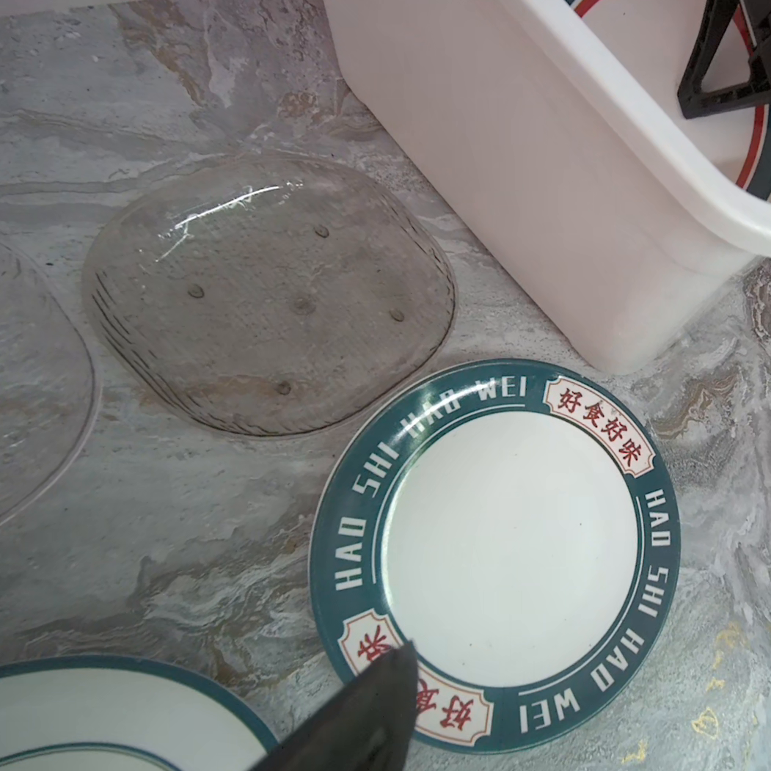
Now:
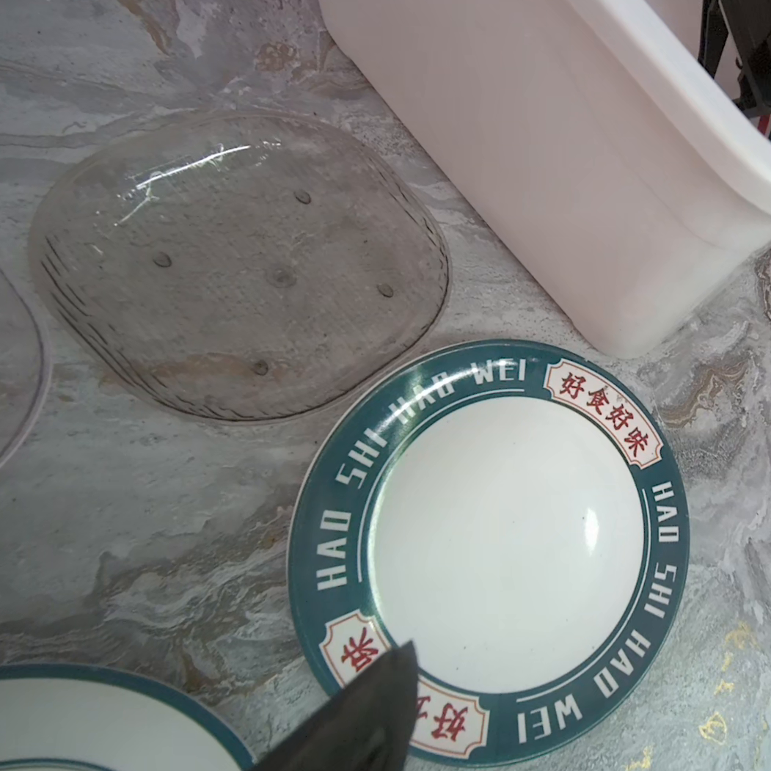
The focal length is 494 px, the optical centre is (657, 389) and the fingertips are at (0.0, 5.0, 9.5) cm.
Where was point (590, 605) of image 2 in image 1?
[587, 605]
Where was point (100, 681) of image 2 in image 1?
[144, 671]
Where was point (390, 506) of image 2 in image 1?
[402, 514]
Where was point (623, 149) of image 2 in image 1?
[610, 188]
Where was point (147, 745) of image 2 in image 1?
[185, 731]
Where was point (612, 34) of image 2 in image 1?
[593, 93]
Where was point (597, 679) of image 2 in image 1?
[594, 674]
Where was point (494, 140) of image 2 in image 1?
[496, 178]
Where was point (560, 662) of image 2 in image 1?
[559, 658]
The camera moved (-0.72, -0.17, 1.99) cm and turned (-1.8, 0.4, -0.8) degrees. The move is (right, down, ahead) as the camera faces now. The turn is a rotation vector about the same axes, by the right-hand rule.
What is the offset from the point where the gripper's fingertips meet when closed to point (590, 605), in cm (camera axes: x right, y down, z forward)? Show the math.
Match in image 1: (587, 605)
Lens distortion: small
Without the rotation = (587, 605) rotated by (1.8, -0.4, 0.8) degrees = (582, 586)
Shift in y = 586 - 605 = -19 px
Pixels from centre = 586 - 389 = 197 px
Depth = (focal length * move down - pixels from centre * move ahead) / shift = (494 * (-0.17) - 197 * 1.99) / (-19) = (-83.98 - 392.03) / (-19) = -476.01 / (-19) = 25.1 cm
Right of the camera: about -3.4 cm
Down from the camera: about 10.3 cm
Offset = (right, down, depth) - fingertips = (-3.4, 10.3, 25.1) - (0.0, 5.0, 9.5) = (-3.4, 5.3, 15.6) cm
Between the fingers? no
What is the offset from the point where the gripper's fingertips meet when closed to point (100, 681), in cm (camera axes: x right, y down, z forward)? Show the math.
Match in image 1: (144, 671)
Lens distortion: small
Without the rotation = (144, 671) rotated by (1.8, -0.4, 0.8) degrees = (142, 646)
Shift in x = 142 - 100 = 42 px
Pixels from centre = 142 - 657 = -515 px
Depth = (focal length * move right - pixels from centre * move ahead) / shift = (494 * (-0.72) - (-515) * 1.99) / 42 = (-355.68 - (-1024.85)) / 42 = 669.17 / 42 = 15.9 cm
Right of the camera: about -18.0 cm
Down from the camera: about 8.9 cm
Offset = (right, down, depth) - fingertips = (-18.0, 8.9, 15.9) - (0.0, 5.0, 9.5) = (-18.0, 3.9, 6.4) cm
Between the fingers? no
